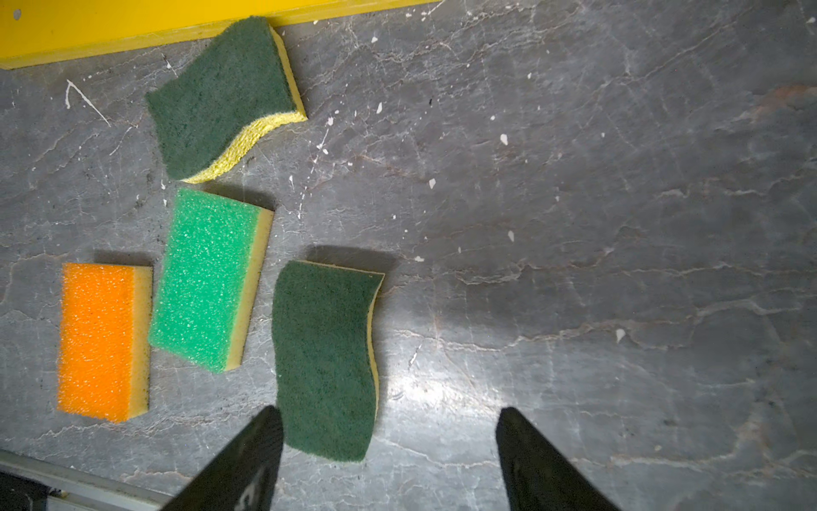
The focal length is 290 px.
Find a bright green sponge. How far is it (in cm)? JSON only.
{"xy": [208, 278], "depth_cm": 20.6}
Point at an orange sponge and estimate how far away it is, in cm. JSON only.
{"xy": [99, 340], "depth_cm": 23.1}
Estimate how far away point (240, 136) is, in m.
0.20
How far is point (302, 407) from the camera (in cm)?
18.4
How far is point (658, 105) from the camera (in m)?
0.16
